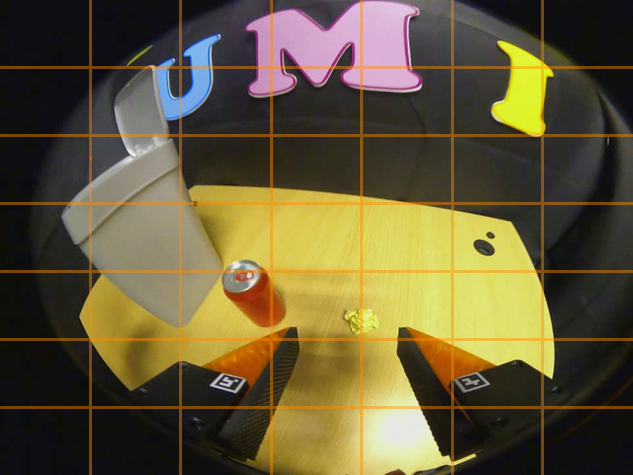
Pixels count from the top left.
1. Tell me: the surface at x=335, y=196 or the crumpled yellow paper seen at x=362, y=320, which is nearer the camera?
The crumpled yellow paper seen at x=362, y=320.
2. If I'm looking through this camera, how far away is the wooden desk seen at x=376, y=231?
~441 mm.
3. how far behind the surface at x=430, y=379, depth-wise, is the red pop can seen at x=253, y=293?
~158 mm.
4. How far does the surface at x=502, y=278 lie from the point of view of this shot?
~302 mm.
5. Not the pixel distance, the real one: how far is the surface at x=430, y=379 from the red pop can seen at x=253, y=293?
~201 mm.
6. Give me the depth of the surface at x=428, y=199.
~489 mm.
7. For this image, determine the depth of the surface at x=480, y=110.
~239 mm.
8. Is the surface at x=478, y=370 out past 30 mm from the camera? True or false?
True.
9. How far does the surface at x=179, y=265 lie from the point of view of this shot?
~274 mm.
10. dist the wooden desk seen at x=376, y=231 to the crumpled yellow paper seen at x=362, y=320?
~232 mm.
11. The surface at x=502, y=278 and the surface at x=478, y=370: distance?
~390 mm.
